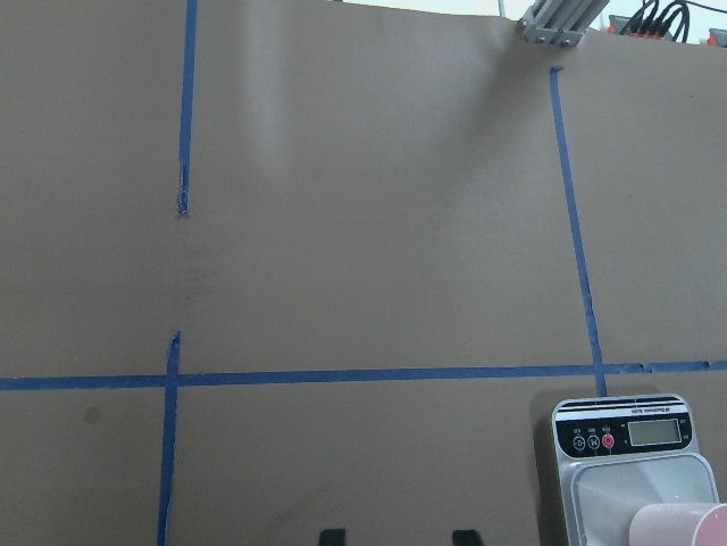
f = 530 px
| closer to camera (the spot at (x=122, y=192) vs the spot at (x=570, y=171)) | The spot at (x=122, y=192) |
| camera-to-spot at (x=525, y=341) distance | 0.513 m |
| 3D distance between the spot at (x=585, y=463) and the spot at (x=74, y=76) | 0.588 m |
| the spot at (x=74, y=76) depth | 0.493 m |
